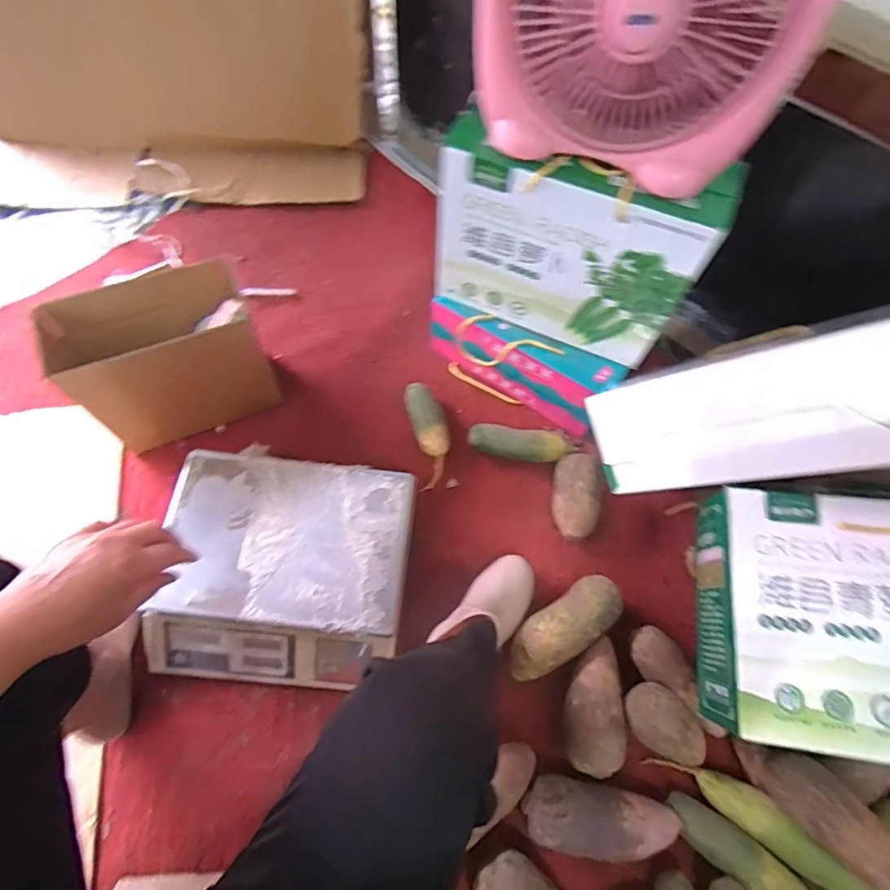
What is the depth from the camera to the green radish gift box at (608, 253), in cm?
73.2
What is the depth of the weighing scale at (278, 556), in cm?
73.0
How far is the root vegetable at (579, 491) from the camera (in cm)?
80.4
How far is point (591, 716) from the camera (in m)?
0.649
